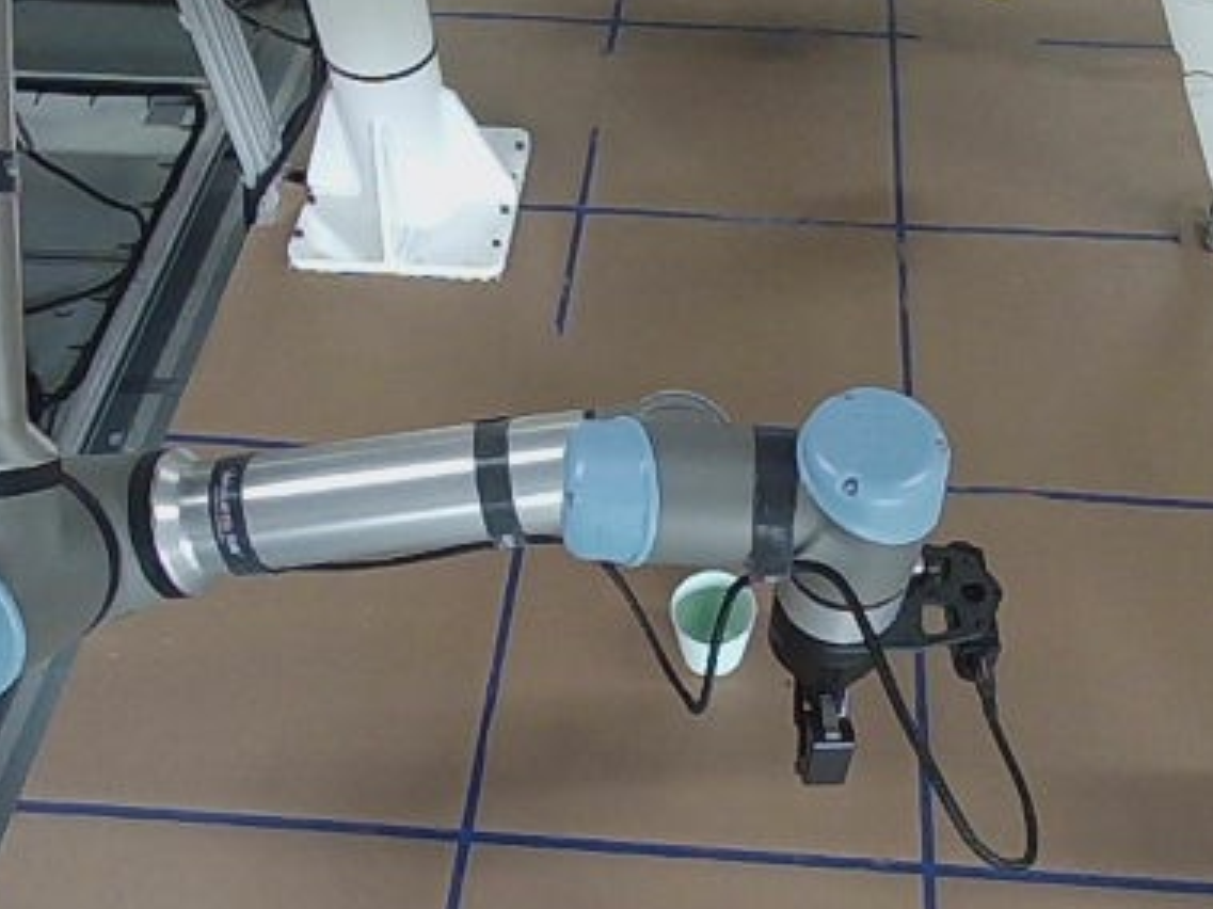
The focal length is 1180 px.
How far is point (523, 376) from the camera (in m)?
1.322
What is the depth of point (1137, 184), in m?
1.510
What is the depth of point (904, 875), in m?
1.002
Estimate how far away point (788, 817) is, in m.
1.032
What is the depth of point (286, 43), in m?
1.324
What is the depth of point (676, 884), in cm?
99.9
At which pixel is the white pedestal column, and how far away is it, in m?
(398, 174), 1.369 m
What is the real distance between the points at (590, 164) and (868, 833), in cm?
92.1
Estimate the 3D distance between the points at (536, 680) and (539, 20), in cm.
105.6
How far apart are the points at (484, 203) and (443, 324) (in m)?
0.192
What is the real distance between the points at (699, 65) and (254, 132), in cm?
61.4
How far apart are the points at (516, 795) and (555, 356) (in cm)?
52.0
